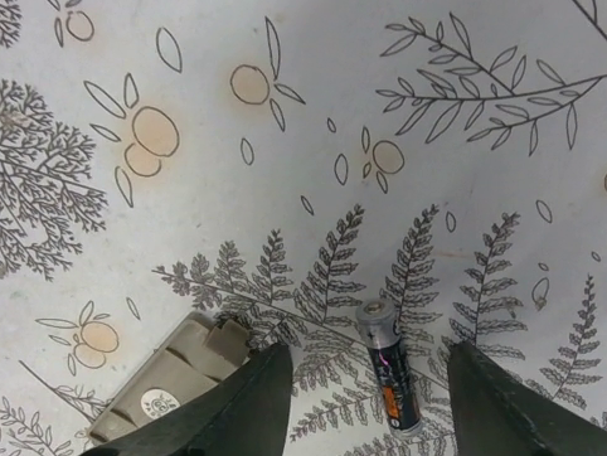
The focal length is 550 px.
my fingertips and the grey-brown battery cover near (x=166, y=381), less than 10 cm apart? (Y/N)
Y
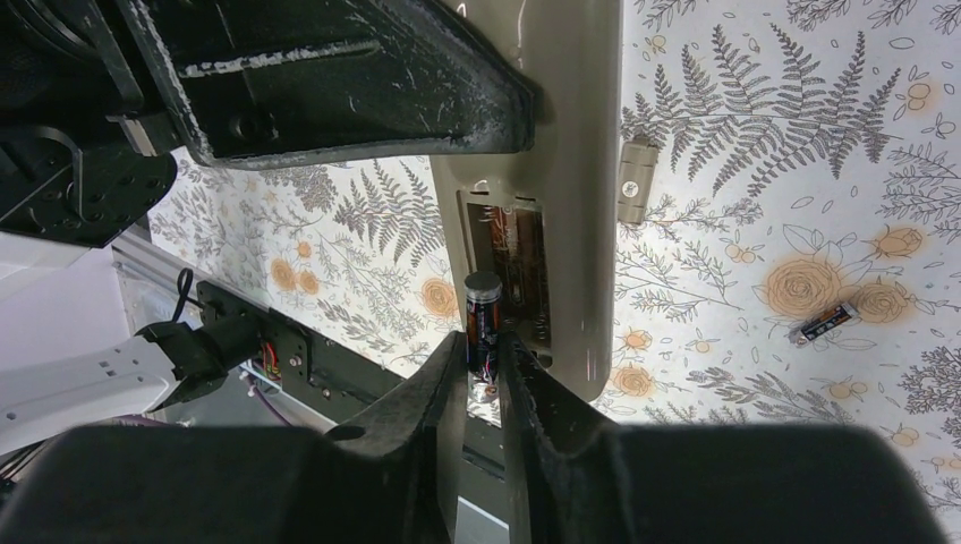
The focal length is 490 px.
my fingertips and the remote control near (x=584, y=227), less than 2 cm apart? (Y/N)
N
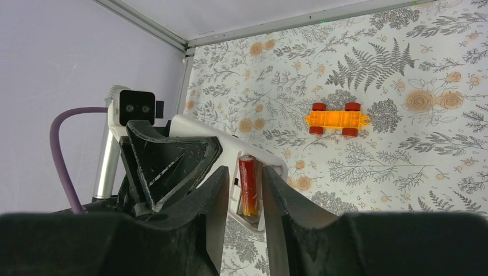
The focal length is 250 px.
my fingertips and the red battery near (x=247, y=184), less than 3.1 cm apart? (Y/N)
Y
